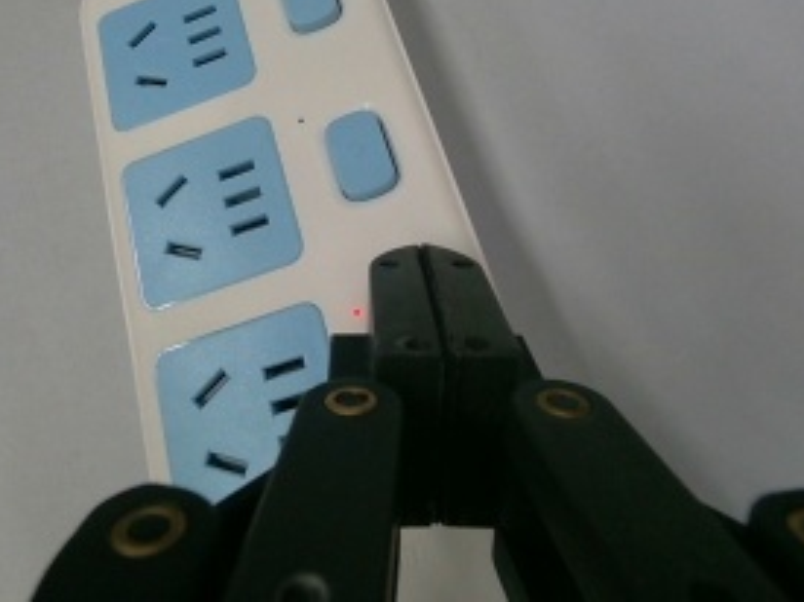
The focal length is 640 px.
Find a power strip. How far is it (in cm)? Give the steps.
Position in the image: (276, 173)
Opposite edges: (115, 250), (435, 129)
Apparent size = √((435 − 115)² + (250 − 129)²) = 342 px
Real size ≈ 6.9 cm
Depth = focal length × real size / apparent size = 640 × 6.9 / 342 = 12.9 cm
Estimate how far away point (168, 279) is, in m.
0.12
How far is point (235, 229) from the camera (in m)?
0.13
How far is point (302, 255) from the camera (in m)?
0.12
